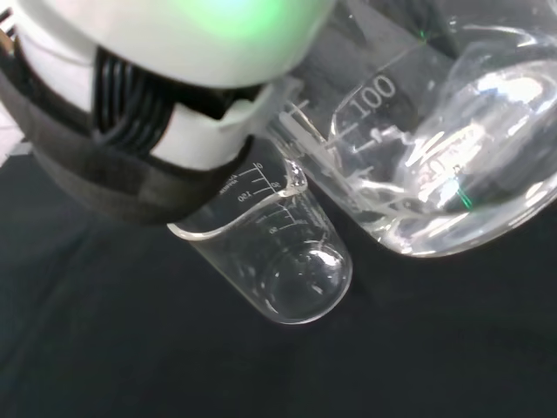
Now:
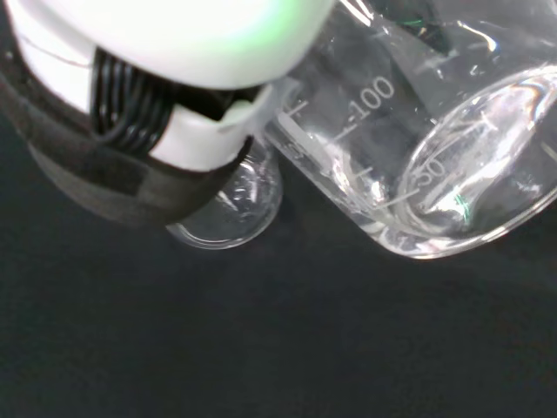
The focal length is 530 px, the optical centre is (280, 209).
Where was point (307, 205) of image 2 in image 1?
[374, 278]
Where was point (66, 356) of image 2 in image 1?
out of view
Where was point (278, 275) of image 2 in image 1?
[352, 341]
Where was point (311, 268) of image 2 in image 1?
[379, 332]
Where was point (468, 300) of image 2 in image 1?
[527, 346]
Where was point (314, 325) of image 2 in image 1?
[384, 382]
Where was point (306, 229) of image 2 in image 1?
[374, 298]
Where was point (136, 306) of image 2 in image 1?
[238, 378]
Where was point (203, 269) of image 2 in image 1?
[289, 342]
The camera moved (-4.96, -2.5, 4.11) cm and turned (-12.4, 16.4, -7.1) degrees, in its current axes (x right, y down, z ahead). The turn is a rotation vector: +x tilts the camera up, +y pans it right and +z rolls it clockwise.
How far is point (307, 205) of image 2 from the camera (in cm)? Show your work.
Match in image 1: (374, 278)
Lens distortion: small
With the camera's turn undone = (374, 278) rotated by (12.4, -16.4, 7.1) degrees = (219, 164)
Shift in x = 219 − 307 = -88 px
Pixels from centre = 219 − 280 = -61 px
Depth = (focal length × move right − pixels from centre × move ahead) ÷ shift = (530 × (-4.96) − (-61) × 4.11) ÷ (-88) = (-2628.8 − (-250.71)) ÷ (-88) = -2378.09 ÷ (-88) = 27.0 cm
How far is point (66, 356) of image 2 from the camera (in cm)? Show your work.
Match in image 1: out of view, so can't triangulate
Depth ≈ 24.9 cm
